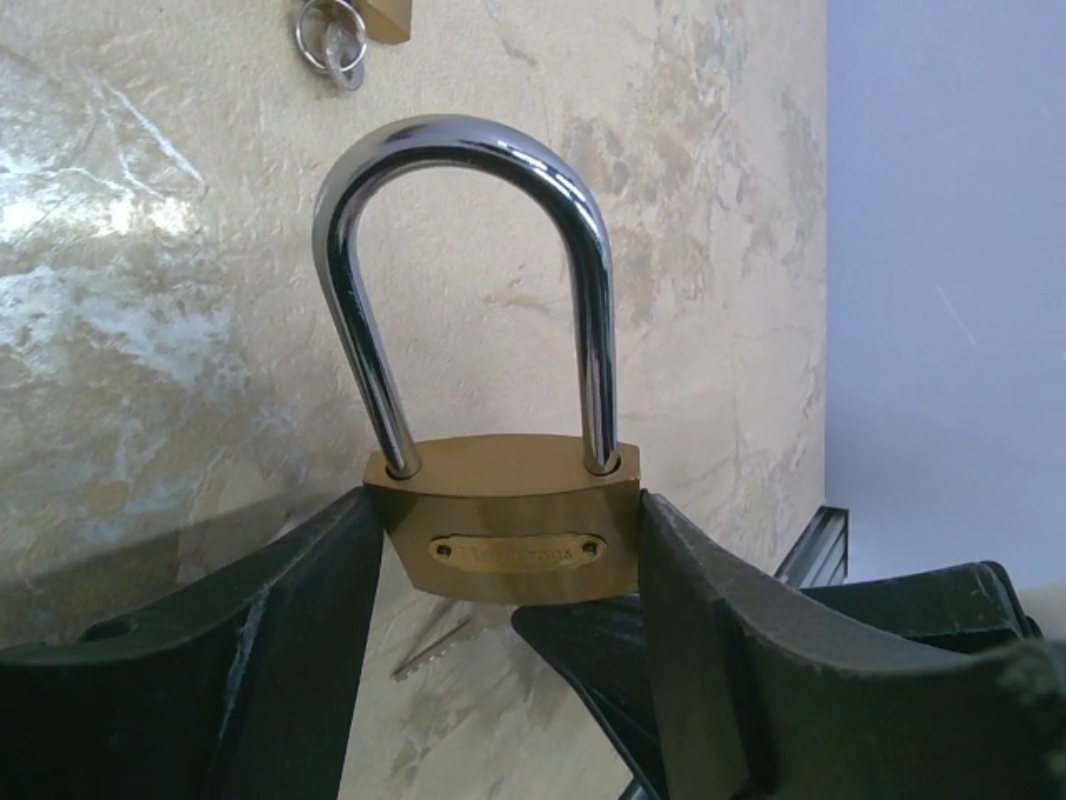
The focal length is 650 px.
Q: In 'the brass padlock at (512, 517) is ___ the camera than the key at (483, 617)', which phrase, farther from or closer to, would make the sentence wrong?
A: farther from
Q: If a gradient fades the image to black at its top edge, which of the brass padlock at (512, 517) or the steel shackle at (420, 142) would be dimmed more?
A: the steel shackle
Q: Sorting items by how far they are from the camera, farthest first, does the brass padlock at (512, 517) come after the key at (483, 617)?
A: yes
